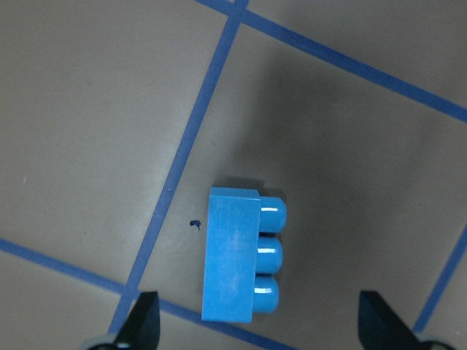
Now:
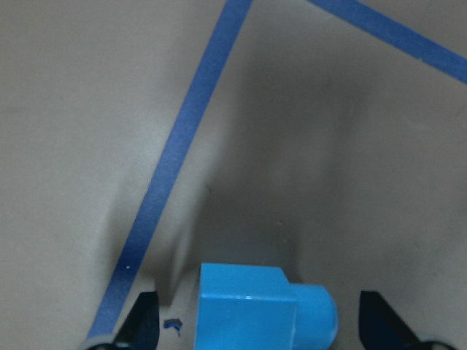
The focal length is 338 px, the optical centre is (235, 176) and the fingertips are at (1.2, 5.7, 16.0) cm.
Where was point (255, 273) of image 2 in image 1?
[240, 190]
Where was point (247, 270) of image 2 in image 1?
[237, 189]
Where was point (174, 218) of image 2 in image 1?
[195, 161]
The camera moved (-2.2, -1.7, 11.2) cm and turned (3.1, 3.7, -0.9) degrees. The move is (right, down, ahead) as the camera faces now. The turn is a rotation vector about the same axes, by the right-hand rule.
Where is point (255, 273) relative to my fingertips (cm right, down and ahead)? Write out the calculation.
In image 1: (240, 190)
Lens distortion: small
With the camera's turn undone = (240, 190) rotated by (-3.1, -3.7, 0.9) degrees = (218, 208)
Parallax in y = 208 − 273 = -65 px
Pixels from centre = 208 − 176 = 32 px
Depth = (focal length × move down − pixels from centre × move ahead) / parallax = (338 × (-1.7) − 32 × 11.2) / (-65) = (-574.6 − 358.4) / (-65) = -933 / (-65) = 14.4 cm
Right of the camera = (x − centre x) × depth / focal length = (255 − 235) × 14.4 / 338 = 0.9 cm
Down from the camera = (y − centre y) × depth / focal length = (273 − 176) × 14.4 / 338 = 4.1 cm
From the fingertips = (right, down, depth) − fingertips = (0.9, 4.1, 14.4) − (1.2, 5.7, 16.0) = (-0.3, -1.6, -1.6) cm
Between the fingers? no
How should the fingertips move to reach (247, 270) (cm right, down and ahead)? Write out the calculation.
In image 1: (237, 189)
Lens distortion: small
With the camera's turn undone = (237, 189) rotated by (-3.1, -3.7, 0.9) degrees = (215, 207)
Parallax in y = 207 − 270 = -63 px
Pixels from centre = 207 − 176 = 31 px
Depth = (focal length × move down − pixels from centre × move ahead) / parallax = (338 × (-1.7) − 31 × 11.2) / (-63) = (-574.6 − 347.2) / (-63) = -921.8 / (-63) = 14.6 cm
Right of the camera = (x − centre x) × depth / focal length = (247 − 235) × 14.6 / 338 = 0.5 cm
Down from the camera = (y − centre y) × depth / focal length = (270 − 176) × 14.6 / 338 = 4.1 cm
From the fingertips = (right, down, depth) − fingertips = (0.5, 4.1, 14.6) − (1.2, 5.7, 16.0) = (-0.7, -1.6, -1.4) cm
Between the fingers? no
